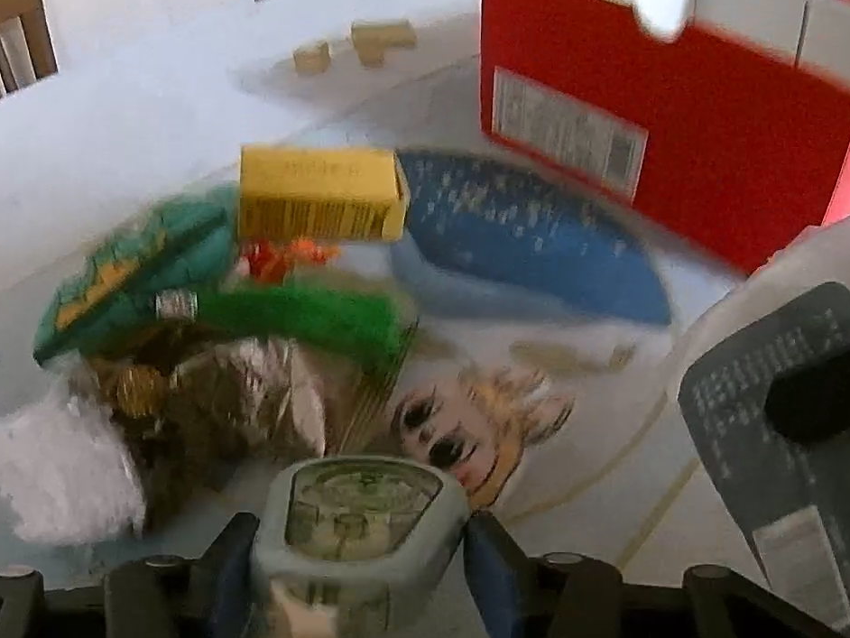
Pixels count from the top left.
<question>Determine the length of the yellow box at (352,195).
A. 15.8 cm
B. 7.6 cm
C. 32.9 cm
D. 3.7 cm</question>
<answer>B. 7.6 cm</answer>
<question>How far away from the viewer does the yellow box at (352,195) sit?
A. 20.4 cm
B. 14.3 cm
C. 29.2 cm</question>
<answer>C. 29.2 cm</answer>
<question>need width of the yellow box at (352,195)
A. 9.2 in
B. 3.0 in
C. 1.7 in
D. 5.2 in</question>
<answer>C. 1.7 in</answer>
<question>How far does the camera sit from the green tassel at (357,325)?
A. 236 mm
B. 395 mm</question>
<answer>A. 236 mm</answer>
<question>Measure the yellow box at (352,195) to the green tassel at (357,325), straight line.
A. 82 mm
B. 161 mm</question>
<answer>A. 82 mm</answer>
